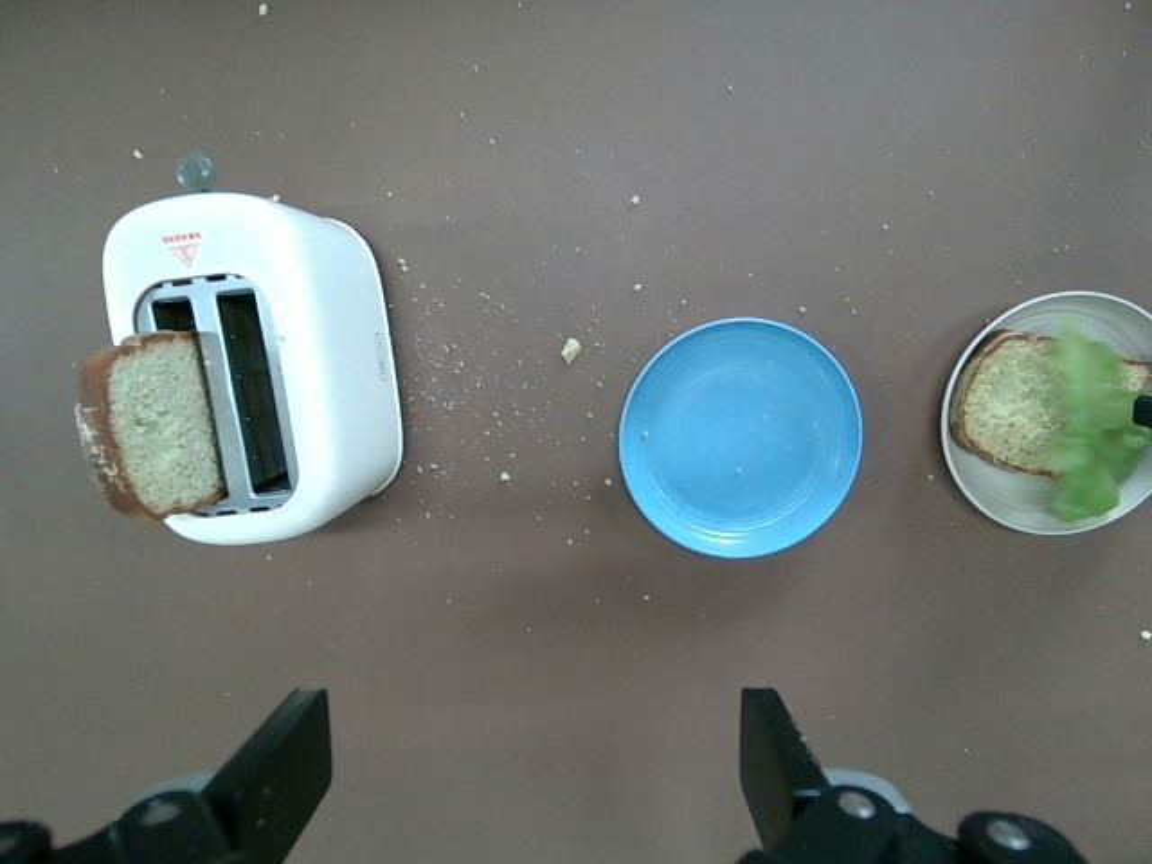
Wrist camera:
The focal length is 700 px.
Once the photo is flipped left to right, which side of the frame holds the toaster, right or left? right
From the middle of the image, which direction, left or right, should a sideways sweep go so that it reaches the border having never met the toaster? right
